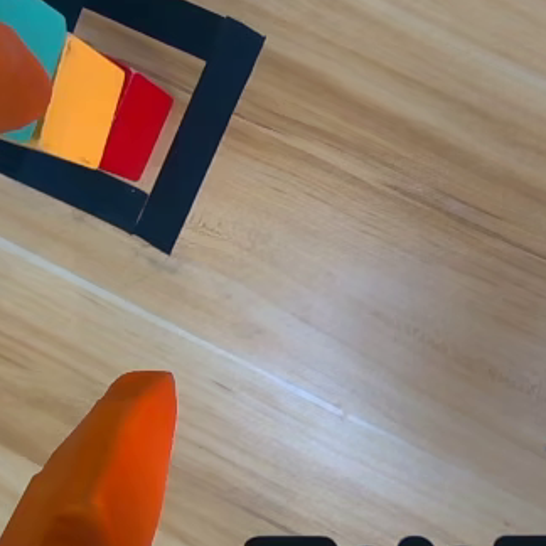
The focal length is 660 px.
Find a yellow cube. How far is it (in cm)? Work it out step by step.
Position in the image: (73, 132)
Edges: (64, 157), (99, 53)
Span in the image = sqrt((99 - 64)^2 + (157 - 53)^2) = 110 px
Physical span ≈ 3.8 cm
Depth = focal length * physical span / span in the image = 660 * 3.8 / 110 = 22.8 cm
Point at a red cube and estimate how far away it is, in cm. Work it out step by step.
Position in the image: (144, 107)
Edges: (131, 179), (143, 75)
Span in the image = sqrt((143 - 131)^2 + (179 - 75)^2) = 105 px
Physical span ≈ 4.5 cm
Depth = focal length * physical span / span in the image = 660 * 4.5 / 105 = 28.3 cm
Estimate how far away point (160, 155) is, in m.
0.292
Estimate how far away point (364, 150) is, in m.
0.279
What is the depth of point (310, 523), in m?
0.300
